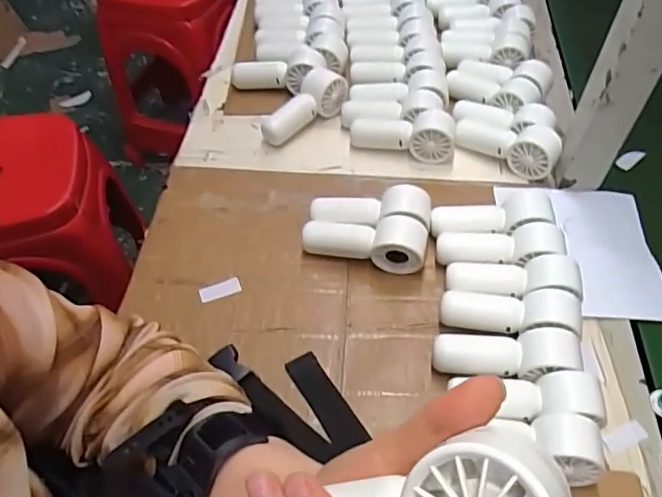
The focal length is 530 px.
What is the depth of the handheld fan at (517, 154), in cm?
56.1
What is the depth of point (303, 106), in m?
0.576
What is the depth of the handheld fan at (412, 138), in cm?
56.9
